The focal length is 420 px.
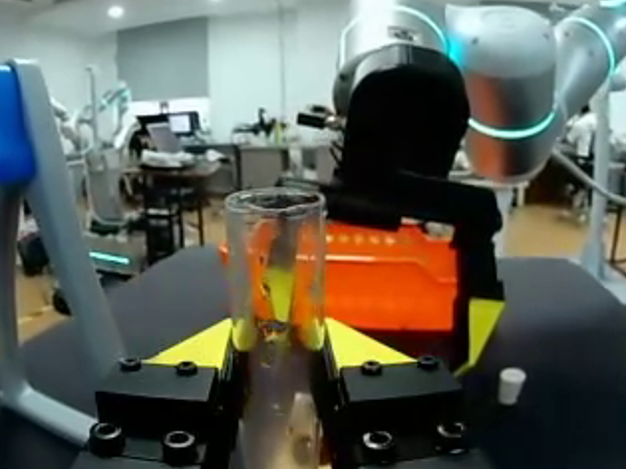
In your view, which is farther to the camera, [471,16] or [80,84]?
[80,84]

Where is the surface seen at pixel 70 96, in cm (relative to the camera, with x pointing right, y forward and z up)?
(-329.2, 482.9, 179.0)

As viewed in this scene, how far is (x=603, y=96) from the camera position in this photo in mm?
1792

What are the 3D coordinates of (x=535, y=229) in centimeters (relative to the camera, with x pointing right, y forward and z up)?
(211.1, 362.6, -2.5)

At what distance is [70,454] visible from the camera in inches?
9.61

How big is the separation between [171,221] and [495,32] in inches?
105.16

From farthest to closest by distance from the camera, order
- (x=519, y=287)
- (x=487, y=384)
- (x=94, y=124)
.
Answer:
(x=94, y=124) > (x=519, y=287) > (x=487, y=384)

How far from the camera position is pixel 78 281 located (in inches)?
8.39

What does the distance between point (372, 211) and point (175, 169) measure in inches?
84.12

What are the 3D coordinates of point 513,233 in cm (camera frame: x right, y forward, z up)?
(181.2, 352.6, -4.7)

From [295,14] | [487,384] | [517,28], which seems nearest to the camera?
[517,28]

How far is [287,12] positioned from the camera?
16.088ft

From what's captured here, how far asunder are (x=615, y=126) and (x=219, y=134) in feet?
18.068

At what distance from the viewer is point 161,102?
18.048 feet

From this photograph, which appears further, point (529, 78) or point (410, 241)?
point (410, 241)

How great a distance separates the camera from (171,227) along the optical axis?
273.5 centimetres

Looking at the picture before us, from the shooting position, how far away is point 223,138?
5.464 metres

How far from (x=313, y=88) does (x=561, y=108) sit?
16.324ft

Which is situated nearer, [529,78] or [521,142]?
[529,78]

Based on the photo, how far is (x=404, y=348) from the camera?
41.3 cm

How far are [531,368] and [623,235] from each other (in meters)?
3.905

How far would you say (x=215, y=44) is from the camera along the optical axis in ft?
16.958

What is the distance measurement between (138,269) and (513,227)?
324.8cm
